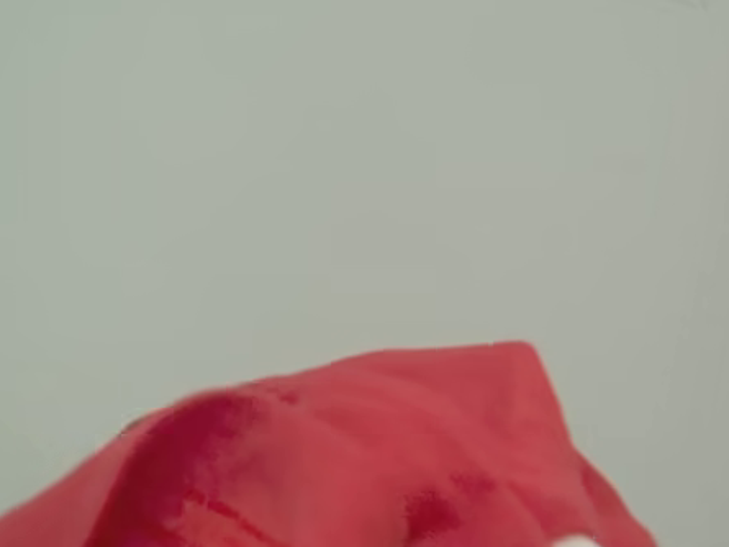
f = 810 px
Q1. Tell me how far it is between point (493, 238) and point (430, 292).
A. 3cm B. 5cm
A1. B

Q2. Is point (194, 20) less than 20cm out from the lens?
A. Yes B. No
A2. B

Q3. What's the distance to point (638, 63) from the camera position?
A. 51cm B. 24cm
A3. A

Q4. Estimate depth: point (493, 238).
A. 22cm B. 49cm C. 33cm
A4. B

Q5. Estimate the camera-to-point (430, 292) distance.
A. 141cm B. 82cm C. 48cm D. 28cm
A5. C

